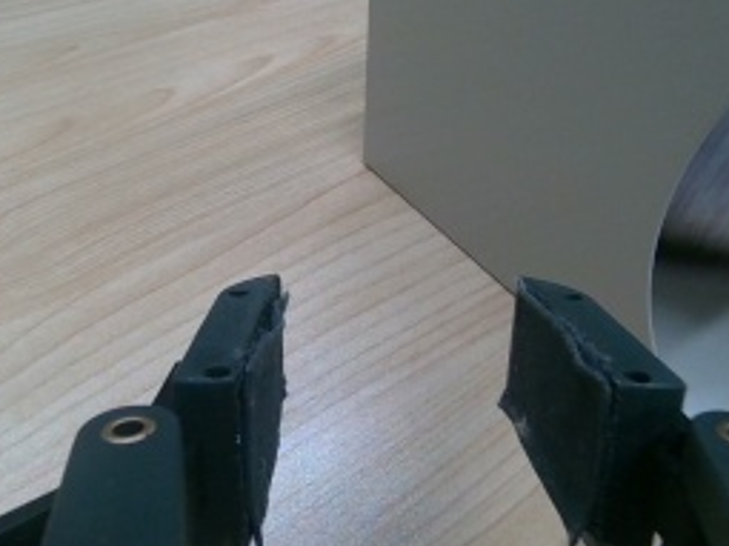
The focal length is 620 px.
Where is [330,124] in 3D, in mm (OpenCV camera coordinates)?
(-14, -58, 247)

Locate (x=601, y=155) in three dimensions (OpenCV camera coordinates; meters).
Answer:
(0.050, -0.025, 0.134)

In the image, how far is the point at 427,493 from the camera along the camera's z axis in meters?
0.139

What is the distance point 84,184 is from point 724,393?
20.7 cm

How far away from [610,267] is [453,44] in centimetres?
7.5

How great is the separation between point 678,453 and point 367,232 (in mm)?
139

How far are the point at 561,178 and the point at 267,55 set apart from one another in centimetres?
18.0

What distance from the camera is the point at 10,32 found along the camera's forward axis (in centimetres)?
29.4

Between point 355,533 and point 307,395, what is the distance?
3.7 centimetres

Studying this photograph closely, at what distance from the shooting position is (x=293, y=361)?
16.4cm

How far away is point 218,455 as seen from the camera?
0.243 ft

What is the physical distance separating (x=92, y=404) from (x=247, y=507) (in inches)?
3.60

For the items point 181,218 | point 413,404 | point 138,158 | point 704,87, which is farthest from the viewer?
point 138,158

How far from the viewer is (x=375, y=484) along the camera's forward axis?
0.460ft

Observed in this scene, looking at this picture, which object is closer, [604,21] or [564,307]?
[564,307]

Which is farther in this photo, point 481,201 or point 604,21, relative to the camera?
point 481,201

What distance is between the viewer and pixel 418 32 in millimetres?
183

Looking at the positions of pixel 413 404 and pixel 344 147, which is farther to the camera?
pixel 344 147

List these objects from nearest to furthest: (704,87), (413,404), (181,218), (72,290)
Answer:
(704,87) < (413,404) < (72,290) < (181,218)

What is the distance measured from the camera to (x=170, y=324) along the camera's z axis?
171 millimetres

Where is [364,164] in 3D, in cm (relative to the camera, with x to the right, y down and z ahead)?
(0.0, -3.9, 22.8)

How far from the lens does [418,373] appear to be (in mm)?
163

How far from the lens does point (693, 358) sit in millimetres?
171
